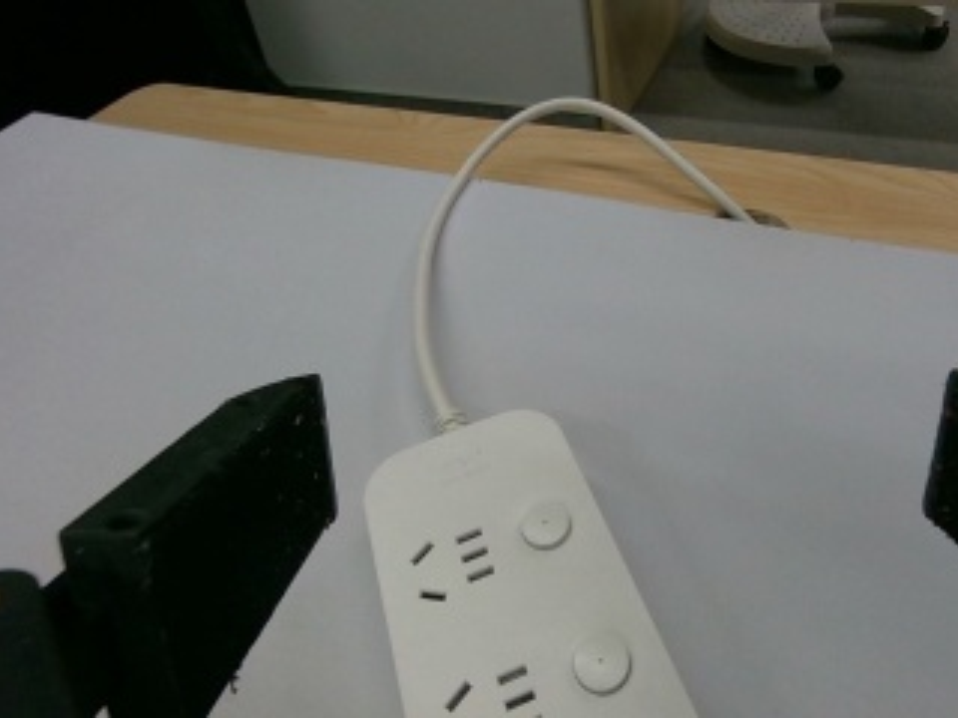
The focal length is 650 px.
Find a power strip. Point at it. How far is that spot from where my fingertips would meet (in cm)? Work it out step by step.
Where the fingertips would meet: at (625, 396), depth: about 11.2 cm
Power strip: at (525, 635), depth: about 17.2 cm
Ahead = object depth - fingertip depth = 17.2 - 11.2 = 6.0 cm
Right of the fingertips: about -2.2 cm
Down from the fingertips: about 6.7 cm
Total distance = sqrt(ahead^2 + right^2 + down^2) = sqrt(6.0^2 + (-2.2)^2 + 6.7^2) = 9.3 cm
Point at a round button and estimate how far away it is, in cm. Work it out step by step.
Position in the image: (603, 659)
Edge pixels: (573, 665), (630, 665)
Apparent size = 630 - 573 = 57 px
Real size: about 1.4 cm
Depth = focal length * real size / apparent size = 650 * 1.4 / 57 = 16.0 cm
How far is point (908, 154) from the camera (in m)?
1.345
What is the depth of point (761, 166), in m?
0.381
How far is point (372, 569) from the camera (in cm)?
22.2
